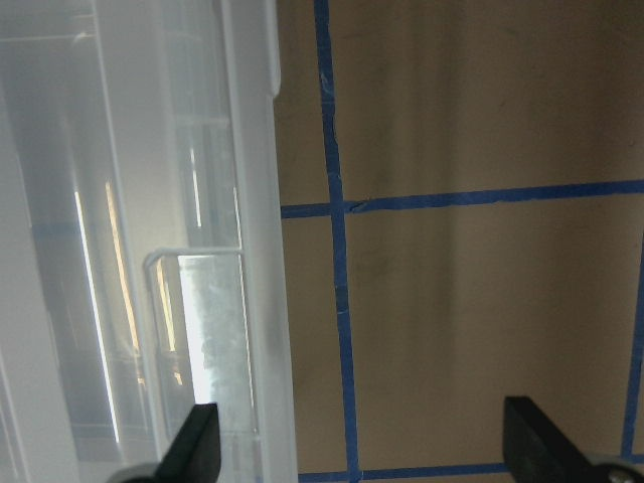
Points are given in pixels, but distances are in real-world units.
Point column 485, row 264 and point column 310, row 15 sit about 22.4 cm from each other.
The direct distance between point column 476, row 139 and point column 365, row 371 works out to 20.3 cm.
Going straight from point column 327, row 77 to point column 583, row 162 covers 19.8 cm.
The camera is separated from point column 476, row 139 by 34.2 cm.
From where the picture was taken, point column 365, row 371 is about 38.8 cm away.
